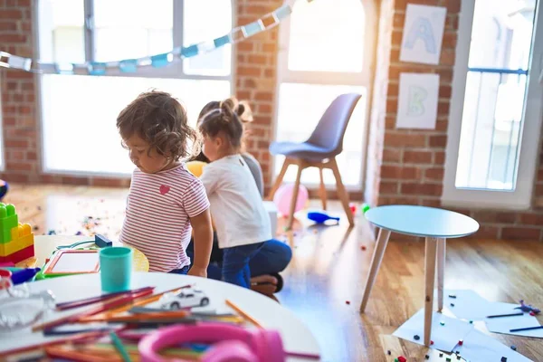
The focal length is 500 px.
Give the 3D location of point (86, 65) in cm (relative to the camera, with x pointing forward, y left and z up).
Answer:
(331, 122, 76)

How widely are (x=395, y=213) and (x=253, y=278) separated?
2.22 ft

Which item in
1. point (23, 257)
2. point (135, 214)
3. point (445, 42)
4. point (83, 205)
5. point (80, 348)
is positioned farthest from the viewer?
point (83, 205)

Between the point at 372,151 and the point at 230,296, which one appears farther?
the point at 372,151

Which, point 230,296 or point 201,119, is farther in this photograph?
point 201,119

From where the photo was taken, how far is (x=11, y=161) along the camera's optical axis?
407cm

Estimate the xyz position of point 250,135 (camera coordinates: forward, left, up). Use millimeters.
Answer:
(3855, 163, 350)

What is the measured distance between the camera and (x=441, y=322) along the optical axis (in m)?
2.00

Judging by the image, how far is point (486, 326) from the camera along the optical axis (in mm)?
1985

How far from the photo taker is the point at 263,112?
3.83m

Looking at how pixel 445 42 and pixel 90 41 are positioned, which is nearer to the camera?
pixel 445 42

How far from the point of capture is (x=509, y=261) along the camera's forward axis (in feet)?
8.93

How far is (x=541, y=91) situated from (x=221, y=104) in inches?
83.0

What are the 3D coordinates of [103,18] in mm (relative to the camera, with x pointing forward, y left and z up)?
(3889, 1297, 1255)

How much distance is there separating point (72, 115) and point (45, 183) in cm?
59

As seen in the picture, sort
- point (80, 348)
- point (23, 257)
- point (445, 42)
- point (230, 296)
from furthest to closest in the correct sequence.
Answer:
point (445, 42) > point (23, 257) > point (230, 296) > point (80, 348)

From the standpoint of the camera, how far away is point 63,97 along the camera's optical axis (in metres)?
4.07

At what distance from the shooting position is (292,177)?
4035 millimetres

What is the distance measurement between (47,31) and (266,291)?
296 centimetres

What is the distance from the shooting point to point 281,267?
87.8 inches

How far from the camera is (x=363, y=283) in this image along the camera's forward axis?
2375 mm

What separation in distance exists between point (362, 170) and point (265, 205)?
1.53 m

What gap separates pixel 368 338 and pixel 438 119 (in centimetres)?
161
